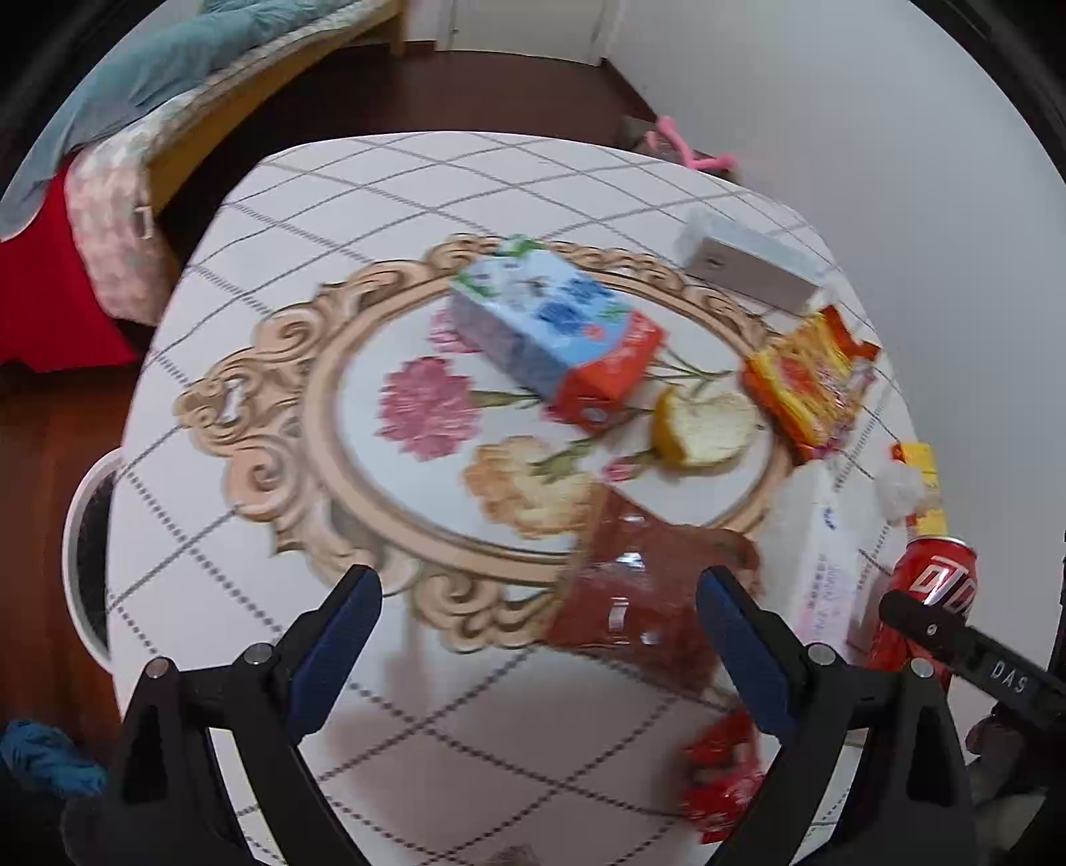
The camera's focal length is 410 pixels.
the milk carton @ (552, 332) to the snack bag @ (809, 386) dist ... 6.3 in
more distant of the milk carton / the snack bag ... the snack bag
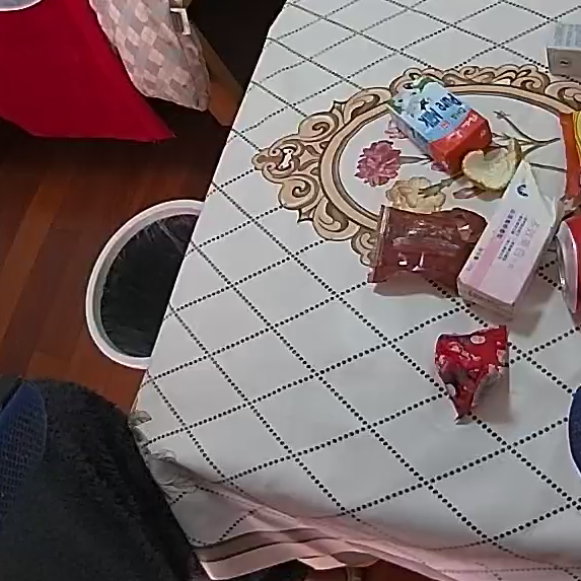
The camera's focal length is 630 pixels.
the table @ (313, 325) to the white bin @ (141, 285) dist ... 20.2 in
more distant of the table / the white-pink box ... the table
